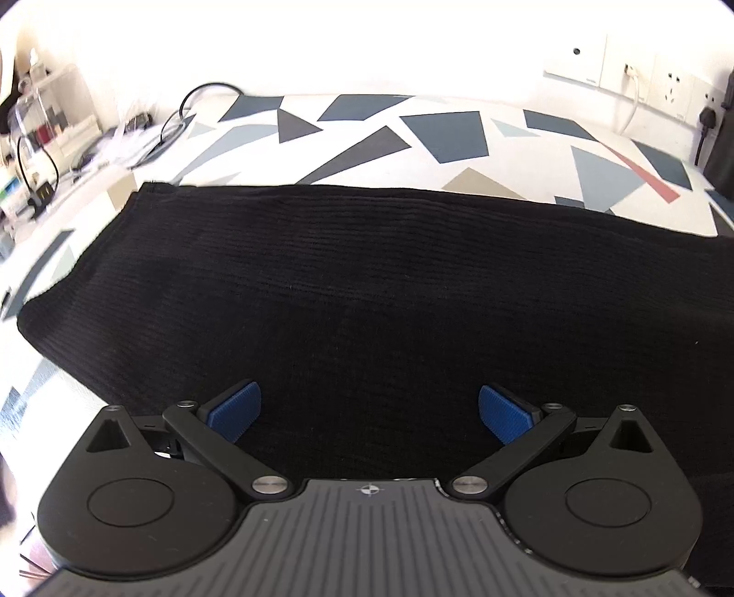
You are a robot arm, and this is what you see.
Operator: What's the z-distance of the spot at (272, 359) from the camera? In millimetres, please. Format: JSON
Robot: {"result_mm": 175}
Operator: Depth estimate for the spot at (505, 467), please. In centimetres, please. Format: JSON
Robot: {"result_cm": 6.6}
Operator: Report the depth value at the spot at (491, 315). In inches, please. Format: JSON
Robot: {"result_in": 6.9}
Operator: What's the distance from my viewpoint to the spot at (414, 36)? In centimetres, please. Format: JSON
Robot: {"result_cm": 36.6}
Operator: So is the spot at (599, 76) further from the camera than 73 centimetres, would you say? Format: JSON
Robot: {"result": false}
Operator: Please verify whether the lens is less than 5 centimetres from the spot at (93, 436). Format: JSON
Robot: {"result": false}
